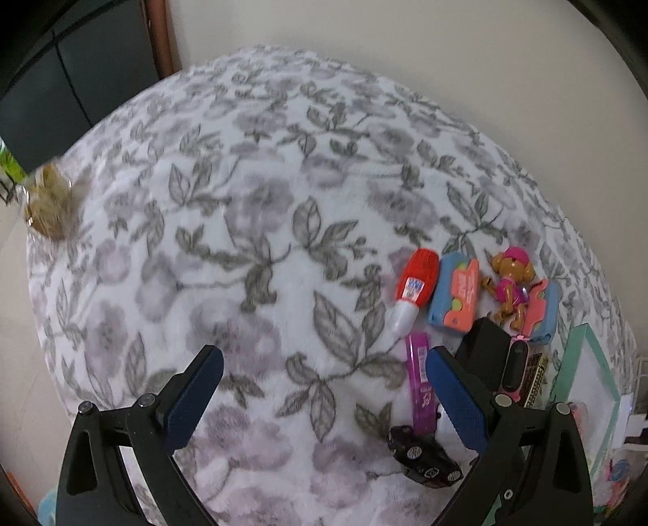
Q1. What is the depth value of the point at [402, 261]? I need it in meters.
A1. About 0.21m.

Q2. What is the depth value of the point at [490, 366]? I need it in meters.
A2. About 0.15m.

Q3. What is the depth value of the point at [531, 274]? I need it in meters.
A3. About 0.18m.

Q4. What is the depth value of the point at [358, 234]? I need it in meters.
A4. About 0.21m.

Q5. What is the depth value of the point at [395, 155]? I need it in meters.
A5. About 0.25m.

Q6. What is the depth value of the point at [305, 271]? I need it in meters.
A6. About 0.19m.

